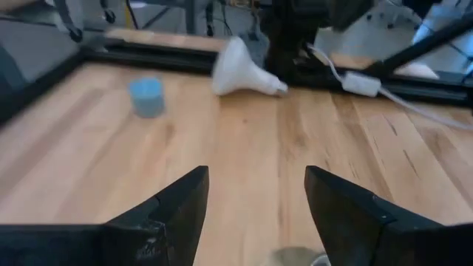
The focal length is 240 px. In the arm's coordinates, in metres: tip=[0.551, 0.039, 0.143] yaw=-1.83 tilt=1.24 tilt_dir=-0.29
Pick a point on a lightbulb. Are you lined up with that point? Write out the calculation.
Lightbulb: at (240, 66)
Spot straight below the gripper: below the picture
Gap right in the picture ≈ -0.003 m
Gap up in the picture ≈ 0.279 m
Picture right, in the arm's axes = (cos(yaw), sin(yaw)) = (cos(-1.83), sin(-1.83)) = (-0.256, -0.967)
Picture up, in the arm's axes = (-sin(yaw), cos(yaw)) = (0.967, -0.256)
Move = gap right · picture right + gap up · picture up = -0.003 · (-0.256, -0.967) + 0.279 · (0.967, -0.256) = (0.271, -0.069) m
New position = tip + move = (0.551, 0.039) + (0.271, -0.069) = (0.822, -0.030) m
Length of the move = √(0.271² + (-0.069)²) = 0.280 m
Lined up (within 0.02 m)? 0.280 ≥ 0.02, so no
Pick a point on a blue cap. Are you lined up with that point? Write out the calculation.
Blue cap: at (148, 96)
Spot straight below the gripper: below the picture
Gap right in the picture ≈ -0.129 m
Gap up in the picture ≈ 0.219 m
Picture right, in the arm's axes = (cos(yaw), sin(yaw)) = (cos(-1.83), sin(-1.83)) = (-0.256, -0.967)
Picture up, in the arm's axes = (-sin(yaw), cos(yaw)) = (0.967, -0.256)
Move = gap right · picture right + gap up · picture up = -0.129 · (-0.256, -0.967) + 0.219 · (0.967, -0.256) = (0.245, 0.069) m
New position = tip + move = (0.551, 0.039) + (0.245, 0.069) = (0.796, 0.108) m
Length of the move = √(0.245² + 0.069²) = 0.255 m
Lined up (within 0.02 m)? 0.255 ≥ 0.02, so no
